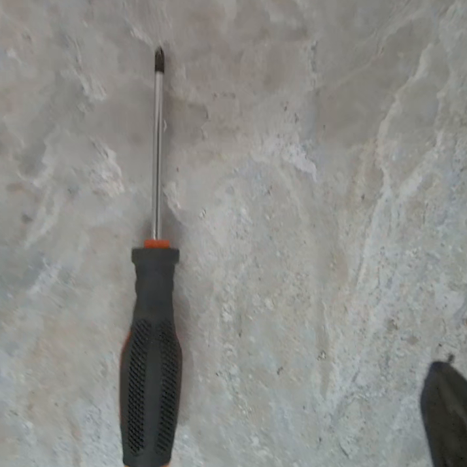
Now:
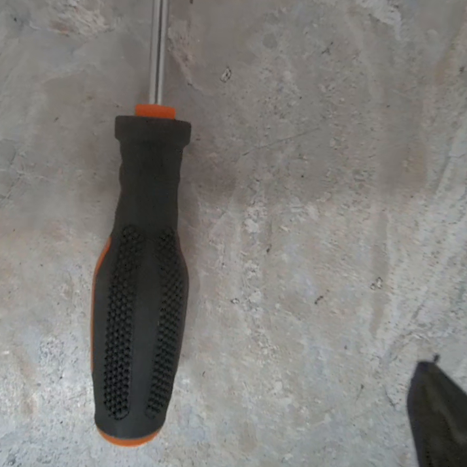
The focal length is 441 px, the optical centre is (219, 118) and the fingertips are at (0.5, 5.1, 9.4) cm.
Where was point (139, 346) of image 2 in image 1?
[150, 400]
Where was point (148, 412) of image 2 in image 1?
[158, 450]
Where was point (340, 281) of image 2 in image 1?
[294, 355]
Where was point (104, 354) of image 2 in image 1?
[126, 408]
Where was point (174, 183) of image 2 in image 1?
[170, 288]
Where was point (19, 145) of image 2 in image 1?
[71, 270]
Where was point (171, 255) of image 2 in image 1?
[169, 337]
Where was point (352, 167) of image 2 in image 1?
[294, 270]
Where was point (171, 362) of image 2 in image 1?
[172, 413]
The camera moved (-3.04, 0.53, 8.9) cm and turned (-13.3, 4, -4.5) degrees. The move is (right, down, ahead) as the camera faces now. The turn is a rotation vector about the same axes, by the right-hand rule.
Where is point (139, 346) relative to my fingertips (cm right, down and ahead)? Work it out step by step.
In image 1: (150, 400)
Lens distortion: small, but non-square pixels can throw off triangulation
Estimated depth ≈ 13.1 cm
Right of the camera ≈ -2.4 cm
Down from the camera ≈ 6.3 cm
Offset = (right, down, depth) - fingertips = (-2.4, 6.3, 13.1) - (0.5, 5.1, 9.4) = (-2.9, 1.2, 3.7) cm
Between the fingers? no
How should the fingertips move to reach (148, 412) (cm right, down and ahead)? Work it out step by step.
In image 1: (158, 450)
Lens distortion: small, but non-square pixels can throw off triangulation
Estimated depth ≈ 13.3 cm
Right of the camera ≈ -2.1 cm
Down from the camera ≈ 8.3 cm
Offset = (right, down, depth) - fingertips = (-2.1, 8.3, 13.3) - (0.5, 5.1, 9.4) = (-2.6, 3.2, 3.9) cm
Between the fingers? no
